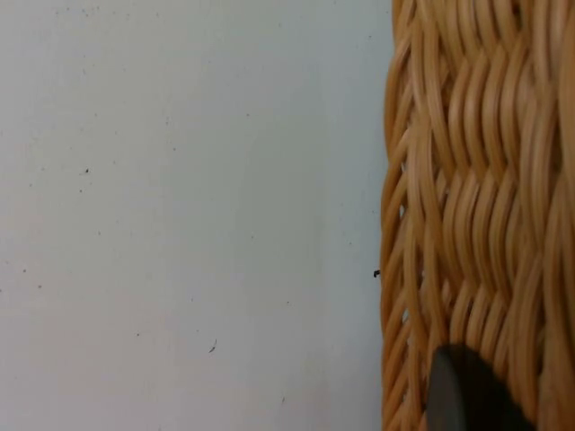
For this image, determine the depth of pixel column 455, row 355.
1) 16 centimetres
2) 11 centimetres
2) 11 centimetres
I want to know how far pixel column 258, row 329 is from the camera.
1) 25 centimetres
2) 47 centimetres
1) 25 centimetres
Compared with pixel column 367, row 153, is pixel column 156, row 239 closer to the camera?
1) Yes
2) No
1) Yes
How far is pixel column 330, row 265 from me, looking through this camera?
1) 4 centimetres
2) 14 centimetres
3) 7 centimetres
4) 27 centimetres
4) 27 centimetres
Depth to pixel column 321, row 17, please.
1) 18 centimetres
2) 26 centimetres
2) 26 centimetres
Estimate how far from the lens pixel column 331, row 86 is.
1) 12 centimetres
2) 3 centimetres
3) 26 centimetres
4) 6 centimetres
3) 26 centimetres
